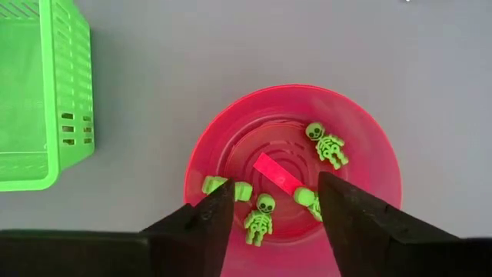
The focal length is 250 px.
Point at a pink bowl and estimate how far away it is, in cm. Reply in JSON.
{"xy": [258, 127], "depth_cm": 17.2}
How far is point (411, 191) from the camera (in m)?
0.187
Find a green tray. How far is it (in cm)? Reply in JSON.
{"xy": [47, 115], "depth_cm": 11.4}
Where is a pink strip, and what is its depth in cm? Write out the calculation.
Location: (265, 165)
Endpoints: (257, 159), (295, 188)
Size in pixels = sqrt((295 - 257)^2 + (188 - 159)^2) = 48 px
Physical size: about 3.3 cm
Distance = focal length * physical size / size in pixels = 250 * 3.3 / 48 = 17.2 cm
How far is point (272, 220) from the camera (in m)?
0.174
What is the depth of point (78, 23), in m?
0.148
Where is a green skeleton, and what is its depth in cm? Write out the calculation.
Location: (258, 223)
Endpoints: (256, 245), (261, 194)
Size in pixels = sqrt((261 - 256)^2 + (245 - 194)^2) = 51 px
Physical size: about 3.4 cm
Distance = focal length * physical size / size in pixels = 250 * 3.4 / 51 = 16.7 cm
